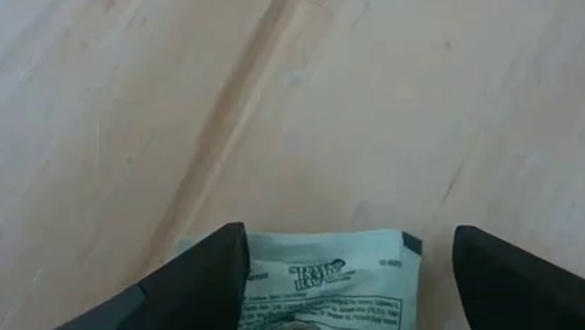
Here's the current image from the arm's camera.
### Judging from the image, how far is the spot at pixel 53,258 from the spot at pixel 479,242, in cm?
About 10.3 centimetres apart.

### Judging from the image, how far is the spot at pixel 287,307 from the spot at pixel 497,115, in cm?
About 7.9 centimetres apart.

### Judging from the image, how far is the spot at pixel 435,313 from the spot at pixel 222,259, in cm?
About 6.4 centimetres apart.

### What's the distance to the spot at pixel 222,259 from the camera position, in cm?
It's 8.7 centimetres away.

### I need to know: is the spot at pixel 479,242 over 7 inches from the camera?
No.

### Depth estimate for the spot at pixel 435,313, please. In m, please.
Looks like 0.119 metres.

